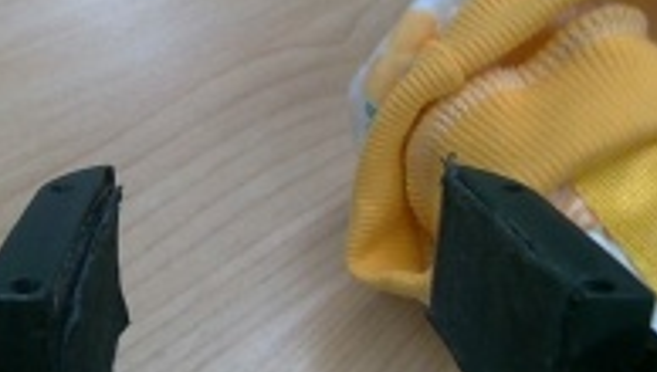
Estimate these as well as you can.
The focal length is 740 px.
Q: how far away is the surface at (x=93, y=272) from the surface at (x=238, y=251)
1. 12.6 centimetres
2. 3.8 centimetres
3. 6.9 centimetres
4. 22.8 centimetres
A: 1.
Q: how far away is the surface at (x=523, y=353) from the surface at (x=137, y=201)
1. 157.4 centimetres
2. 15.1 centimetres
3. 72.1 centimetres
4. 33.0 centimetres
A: 2.
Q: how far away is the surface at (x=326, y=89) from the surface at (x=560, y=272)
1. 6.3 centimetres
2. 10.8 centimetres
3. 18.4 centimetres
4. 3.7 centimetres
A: 3.
